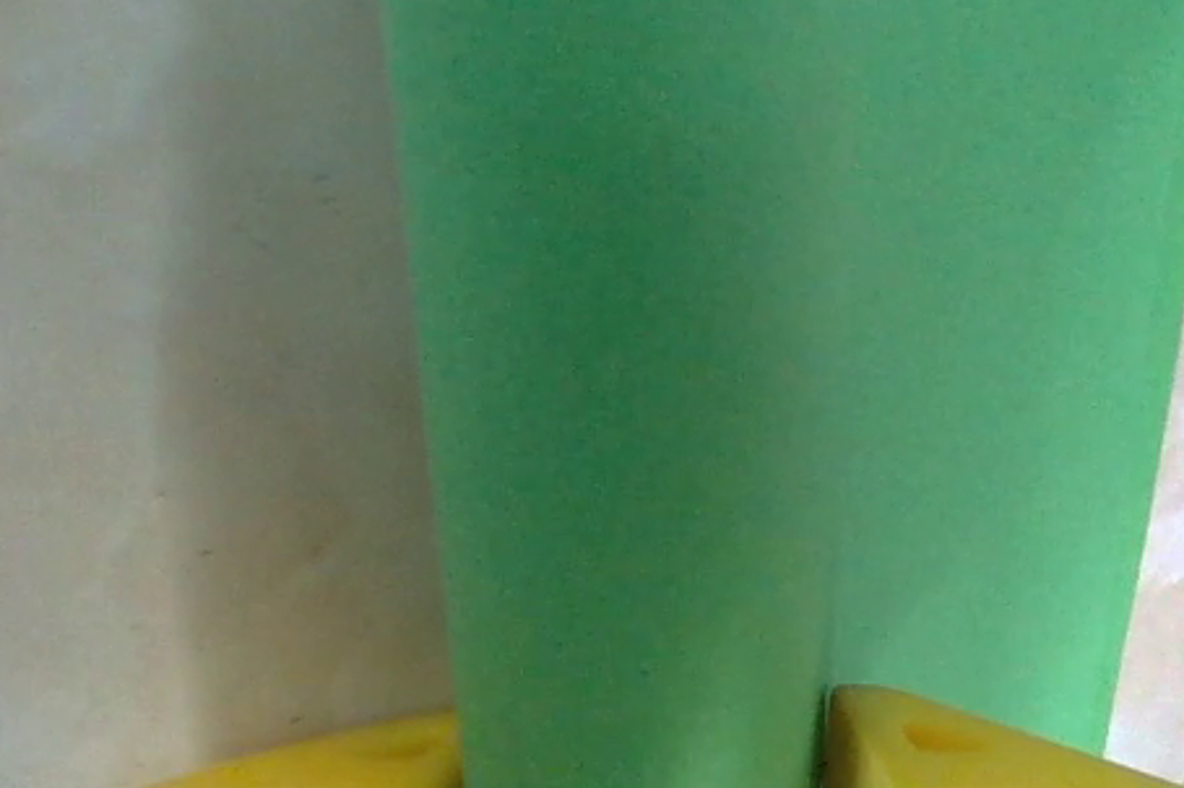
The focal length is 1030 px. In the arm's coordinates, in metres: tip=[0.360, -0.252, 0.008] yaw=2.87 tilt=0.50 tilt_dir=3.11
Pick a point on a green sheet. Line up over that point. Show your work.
Green sheet: pixel (860, 352)
Where the gripper would land: (663, 733)
Error right in the image: about 0.012 m
Error up in the image: about 0.038 m
Image right, in the arm's axes = (cos(yaw), sin(yaw)) = (cos(2.87), sin(2.87)) = (-0.963, 0.268)
Image up, in the arm's axes = (-sin(yaw), cos(yaw)) = (-0.268, -0.963)
Move = error right * image right + error up * image up = 0.012 * (-0.963, 0.268) + 0.038 * (-0.268, -0.963) = (-0.022, -0.033) m
Goal = tip + move = (0.360, -0.252) + (-0.022, -0.033) = (0.338, -0.285) m
Distance to move = sqrt((-0.022)^2 + (-0.033)^2) = 0.040 m
Lined up already (within 0.02 m)? 0.040 >= 0.02, so no
